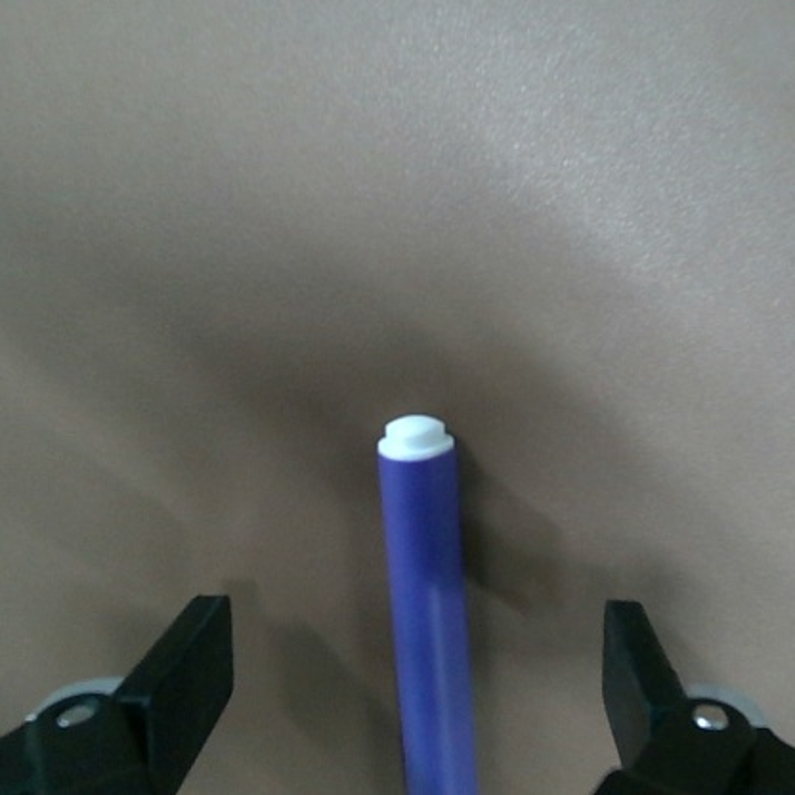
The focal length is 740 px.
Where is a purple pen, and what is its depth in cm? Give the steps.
Position in the image: (423, 616)
Endpoints: (390, 609), (464, 604)
Size in pixels = √((464 - 390)² + (609 - 604)²) = 74 px
Real size ≈ 1.5 cm
Depth = focal length · real size / size in pixels = 740 · 1.5 / 74 = 15.0 cm
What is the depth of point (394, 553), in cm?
15.0
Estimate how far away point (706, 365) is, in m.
0.151
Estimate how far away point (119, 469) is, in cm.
15.8
